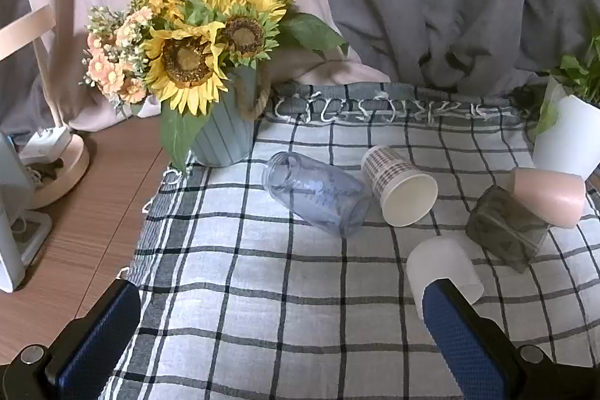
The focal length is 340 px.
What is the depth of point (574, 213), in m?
0.32
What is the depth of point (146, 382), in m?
0.28
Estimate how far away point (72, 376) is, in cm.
6.1
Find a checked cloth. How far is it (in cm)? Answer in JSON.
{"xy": [280, 388], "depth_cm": 27.0}
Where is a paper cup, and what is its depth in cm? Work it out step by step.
Position in the image: (404, 191)
Edges: (374, 194), (420, 171)
Apparent size = sqrt((420 - 374)^2 + (194 - 171)^2) = 51 px
Physical size: about 5.9 cm
Distance from the camera = focal length * physical size / apparent size = 340 * 5.9 / 51 = 39.3 cm
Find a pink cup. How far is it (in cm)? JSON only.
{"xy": [554, 196], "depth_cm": 33.2}
